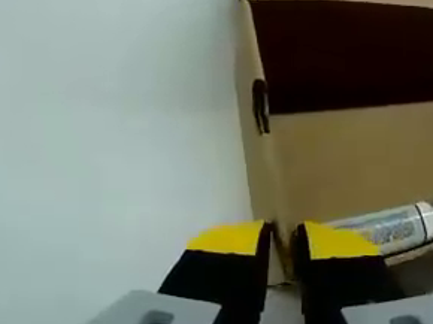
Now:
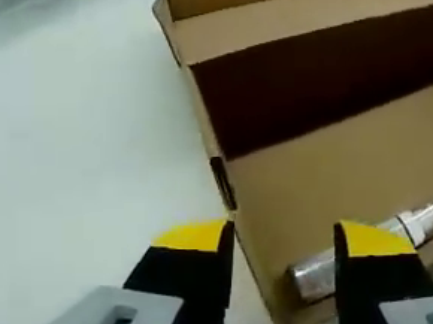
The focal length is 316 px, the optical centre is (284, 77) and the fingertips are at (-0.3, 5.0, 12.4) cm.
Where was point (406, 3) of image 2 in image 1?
out of view
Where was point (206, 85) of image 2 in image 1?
[260, 28]
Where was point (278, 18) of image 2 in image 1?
out of view
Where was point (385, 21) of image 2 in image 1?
out of view
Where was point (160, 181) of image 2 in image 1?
[188, 126]
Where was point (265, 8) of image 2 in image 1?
out of view
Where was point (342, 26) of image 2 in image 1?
[395, 6]
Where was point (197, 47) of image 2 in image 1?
out of view
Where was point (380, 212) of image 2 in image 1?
[400, 199]
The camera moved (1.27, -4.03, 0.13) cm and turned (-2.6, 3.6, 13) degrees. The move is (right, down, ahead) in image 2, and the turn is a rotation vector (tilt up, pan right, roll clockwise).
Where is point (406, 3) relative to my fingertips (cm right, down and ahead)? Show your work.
Match in image 1: out of view, so can't triangulate
Depth ~ 24.6 cm
Right of the camera ~ 10.2 cm
Down from the camera ~ -6.2 cm
Offset = (right, down, depth) - fingertips = (10.2, -6.2, 24.6) - (-0.3, 5.0, 12.4) = (10.5, -11.2, 12.2) cm
Would the fingertips close on that exact spot? no
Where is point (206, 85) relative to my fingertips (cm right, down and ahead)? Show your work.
Match in image 1: (260, 28)
Lens distortion: small
Without the rotation = (260, 28) rotated by (2.6, -3.6, -13) degrees = (228, 22)
Shift in y = 22 - 85 = -63 px
Pixels from centre = 22 - 77 = -55 px
Depth = (focal length * move down - pixels from centre * move ahead) / shift = (316 * (-4.03) - (-55) * 0.13) / (-63) = (-1273.48 - (-7.15)) / (-63) = -1266.33 / (-63) = 20.1 cm
Right of the camera ~ -5.1 cm
Down from the camera ~ 0.5 cm
Offset = (right, down, depth) - fingertips = (-5.1, 0.5, 20.1) - (-0.3, 5.0, 12.4) = (-4.8, -4.5, 7.7) cm
Would the fingertips close on that exact spot? no
